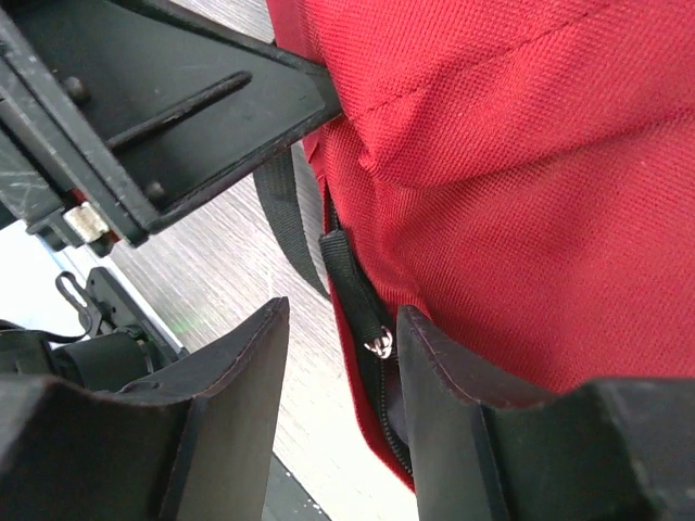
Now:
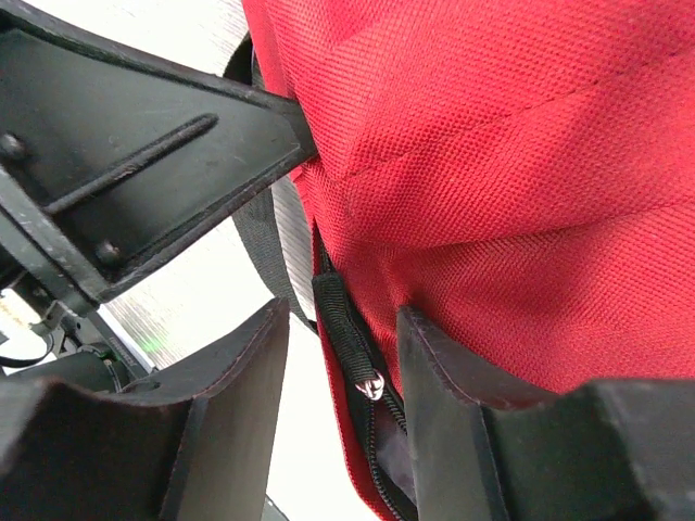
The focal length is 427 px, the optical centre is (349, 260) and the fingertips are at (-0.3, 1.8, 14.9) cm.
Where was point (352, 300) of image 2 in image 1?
[358, 256]
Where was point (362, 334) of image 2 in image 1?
[368, 291]
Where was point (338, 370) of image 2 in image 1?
[347, 330]
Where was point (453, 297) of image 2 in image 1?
[459, 239]
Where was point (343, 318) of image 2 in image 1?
[350, 276]
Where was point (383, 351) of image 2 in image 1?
[390, 304]
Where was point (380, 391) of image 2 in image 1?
[389, 348]
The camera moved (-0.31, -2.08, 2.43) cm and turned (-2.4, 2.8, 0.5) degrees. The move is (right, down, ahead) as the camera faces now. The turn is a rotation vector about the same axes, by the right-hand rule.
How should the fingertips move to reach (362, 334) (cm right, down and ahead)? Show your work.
Match in image 1: (368, 291)
Lens distortion: small
Corrected for the turn = (368, 291) rotated by (2.4, -2.8, -0.5) degrees = (347, 273)
Disparity in y = 273 - 334 = -61 px
Pixels from centre = 273 - 260 = 13 px
Depth = (focal length * move down - pixels from centre * move ahead) / disparity = (427 * (-2.08) - 13 * 2.43) / (-61) = (-888.16 - 31.59) / (-61) = -919.75 / (-61) = 15.1 cm
Right of the camera = (x - centre x) * depth / focal length = (362 - 349) * 15.1 / 427 = 0.5 cm
Down from the camera = (y - centre y) * depth / focal length = (334 - 260) * 15.1 / 427 = 2.6 cm
Offset = (right, down, depth) - fingertips = (0.5, 2.6, 15.1) - (-0.3, 1.8, 14.9) = (0.8, 0.8, 0.2) cm
Between the fingers? yes
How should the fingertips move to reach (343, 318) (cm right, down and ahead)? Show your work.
Match in image 1: (350, 276)
Lens distortion: small
Corrected for the turn = (350, 276) rotated by (2.4, -2.8, -0.5) degrees = (329, 258)
Disparity in y = 258 - 318 = -60 px
Pixels from centre = 258 - 260 = -2 px
Depth = (focal length * move down - pixels from centre * move ahead) / disparity = (427 * (-2.08) - (-2) * 2.43) / (-60) = (-888.16 - (-4.86)) / (-60) = -883.3 / (-60) = 14.7 cm
Right of the camera = (x - centre x) * depth / focal length = (343 - 349) * 14.7 / 427 = -0.2 cm
Down from the camera = (y - centre y) * depth / focal length = (318 - 260) * 14.7 / 427 = 2.0 cm
Offset = (right, down, depth) - fingertips = (-0.2, 2.0, 14.7) - (-0.3, 1.8, 14.9) = (0.1, 0.2, -0.2) cm
Between the fingers? yes
